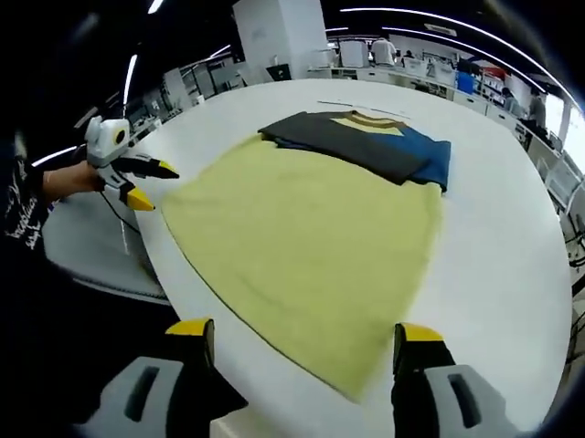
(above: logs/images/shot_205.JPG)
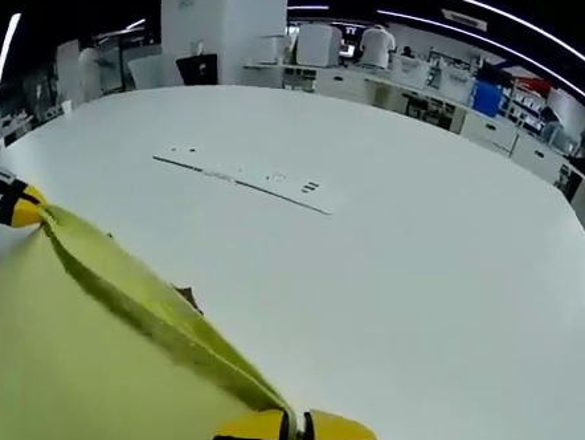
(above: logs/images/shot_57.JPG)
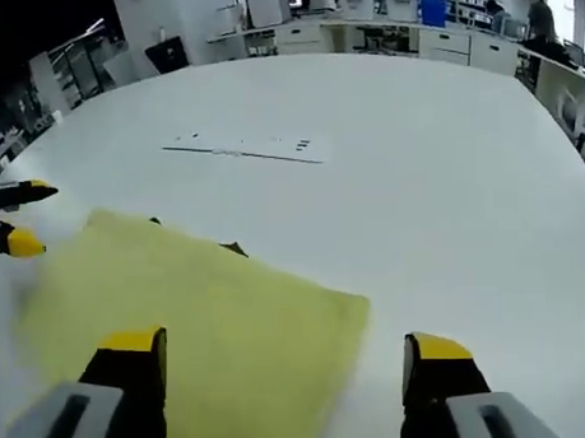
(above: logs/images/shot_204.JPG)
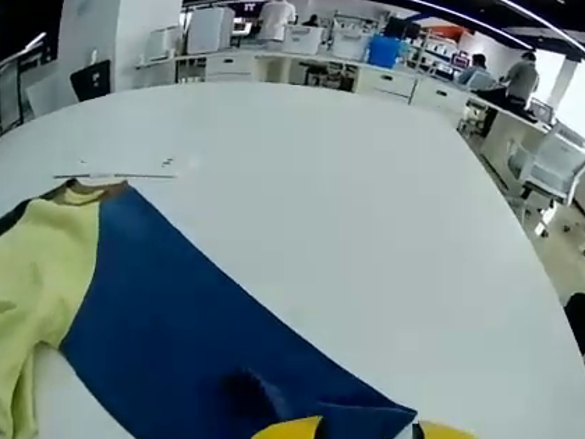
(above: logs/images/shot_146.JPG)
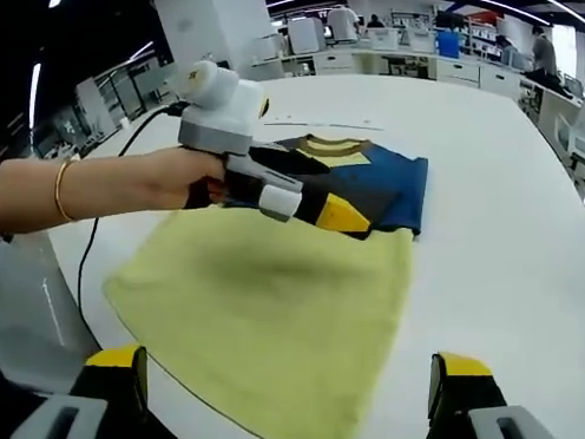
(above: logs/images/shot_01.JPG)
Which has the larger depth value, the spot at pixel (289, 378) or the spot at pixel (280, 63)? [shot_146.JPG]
spot at pixel (280, 63)
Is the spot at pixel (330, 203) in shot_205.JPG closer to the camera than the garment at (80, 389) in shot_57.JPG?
no
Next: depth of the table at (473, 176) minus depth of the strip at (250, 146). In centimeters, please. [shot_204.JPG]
-10.7
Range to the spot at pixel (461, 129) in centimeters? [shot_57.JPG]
165.2
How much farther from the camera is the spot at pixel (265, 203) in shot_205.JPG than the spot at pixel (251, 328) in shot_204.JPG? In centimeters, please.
3.7
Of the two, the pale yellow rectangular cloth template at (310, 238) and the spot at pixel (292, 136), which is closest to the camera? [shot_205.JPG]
pale yellow rectangular cloth template at (310, 238)
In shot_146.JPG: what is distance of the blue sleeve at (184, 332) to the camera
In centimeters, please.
17.8
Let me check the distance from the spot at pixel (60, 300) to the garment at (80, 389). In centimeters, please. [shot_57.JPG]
8.0
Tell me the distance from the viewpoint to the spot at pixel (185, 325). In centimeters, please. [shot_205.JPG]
8.5
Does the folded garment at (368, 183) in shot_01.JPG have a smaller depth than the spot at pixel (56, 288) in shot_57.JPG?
no
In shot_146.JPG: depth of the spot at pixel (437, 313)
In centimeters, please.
19.6
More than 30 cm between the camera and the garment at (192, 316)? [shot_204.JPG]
no
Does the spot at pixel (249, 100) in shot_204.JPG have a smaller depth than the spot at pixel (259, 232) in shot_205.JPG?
no
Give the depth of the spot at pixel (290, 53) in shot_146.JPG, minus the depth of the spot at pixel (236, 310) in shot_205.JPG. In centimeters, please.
178.4
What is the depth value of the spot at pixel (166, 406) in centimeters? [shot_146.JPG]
13.7
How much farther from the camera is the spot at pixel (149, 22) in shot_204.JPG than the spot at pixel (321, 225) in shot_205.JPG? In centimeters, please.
177.8
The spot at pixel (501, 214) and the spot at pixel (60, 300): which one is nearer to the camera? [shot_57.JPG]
spot at pixel (60, 300)
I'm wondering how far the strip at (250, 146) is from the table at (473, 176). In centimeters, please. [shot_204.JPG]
29.8
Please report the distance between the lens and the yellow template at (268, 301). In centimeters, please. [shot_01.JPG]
22.8
